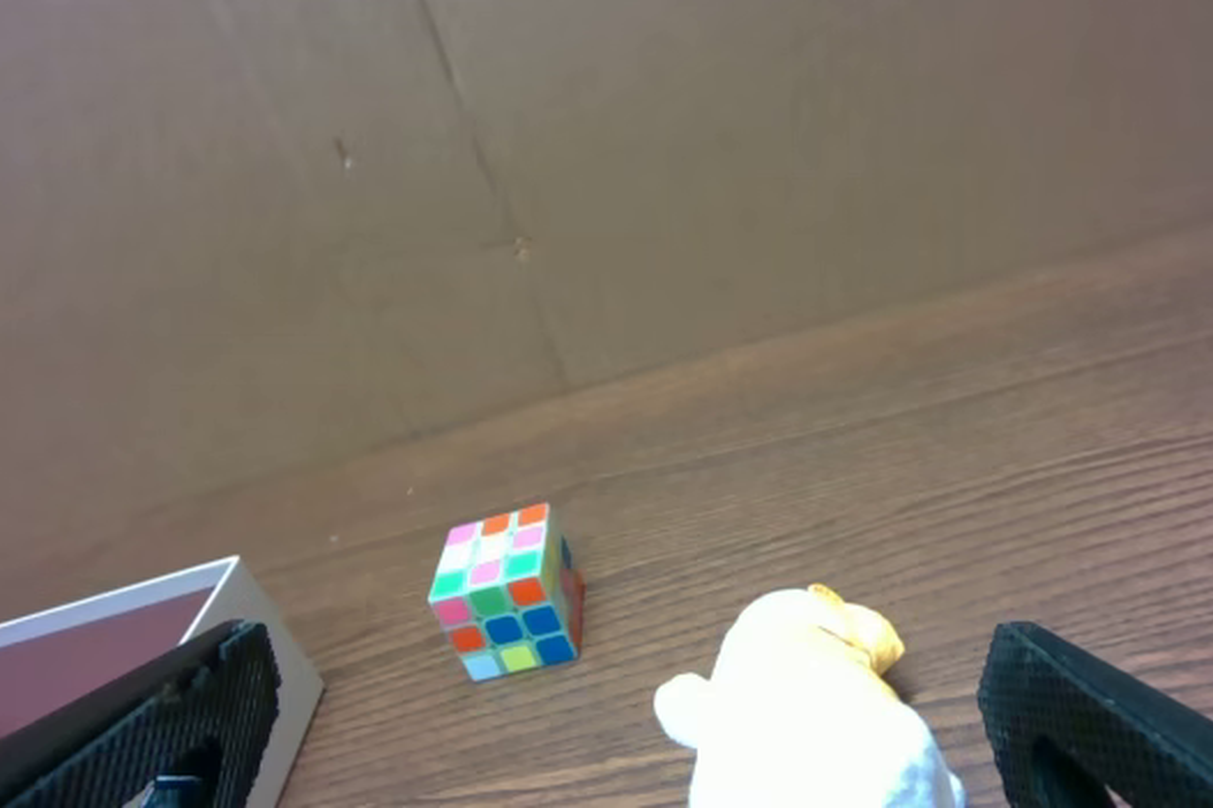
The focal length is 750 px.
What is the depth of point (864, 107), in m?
0.54
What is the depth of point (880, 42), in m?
0.52
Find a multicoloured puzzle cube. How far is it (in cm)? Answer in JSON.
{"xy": [509, 585], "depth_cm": 34.0}
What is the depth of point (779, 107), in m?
0.54
